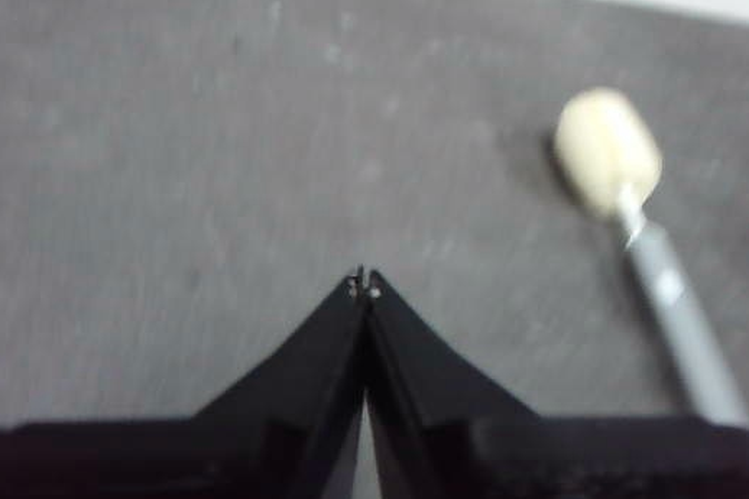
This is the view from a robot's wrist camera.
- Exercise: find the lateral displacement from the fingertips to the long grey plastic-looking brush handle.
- Around 16.5cm to the right.
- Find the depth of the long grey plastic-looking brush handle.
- I'd say 31.4cm.
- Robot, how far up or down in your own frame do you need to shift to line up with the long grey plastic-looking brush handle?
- Looks like 14.0cm down.
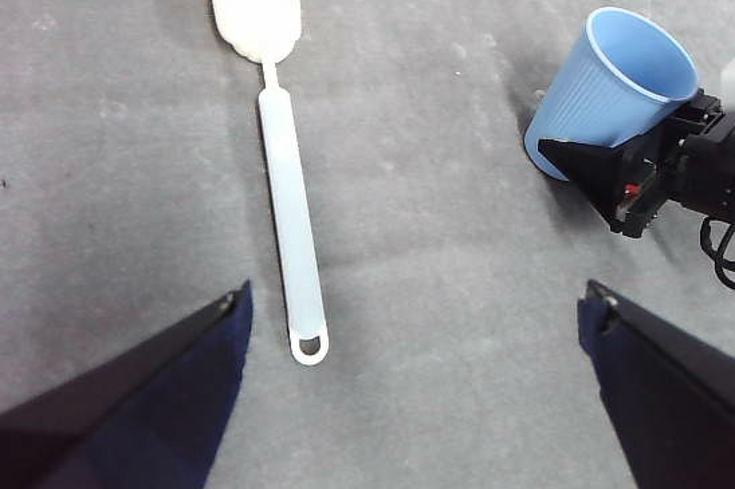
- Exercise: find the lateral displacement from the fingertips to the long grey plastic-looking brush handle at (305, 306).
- Around 5.8cm to the left.
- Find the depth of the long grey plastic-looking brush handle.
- I'd say 31.5cm.
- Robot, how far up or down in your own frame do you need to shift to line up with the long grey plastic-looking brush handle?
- Looks like 10.0cm down.
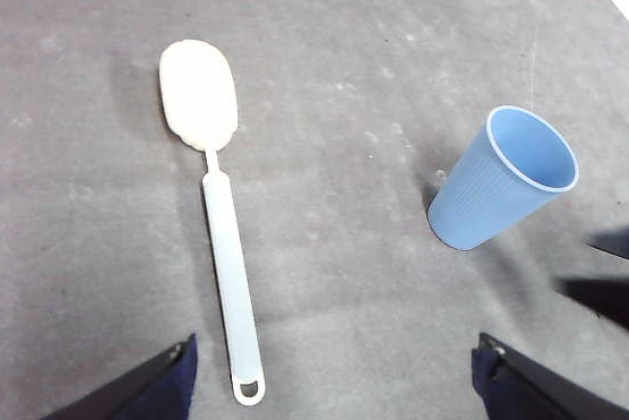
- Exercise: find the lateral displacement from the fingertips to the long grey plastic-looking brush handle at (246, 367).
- Around 5.5cm to the left.
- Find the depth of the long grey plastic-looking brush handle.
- I'd say 31.3cm.
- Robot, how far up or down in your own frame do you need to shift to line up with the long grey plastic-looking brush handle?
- Looks like 10.6cm down.
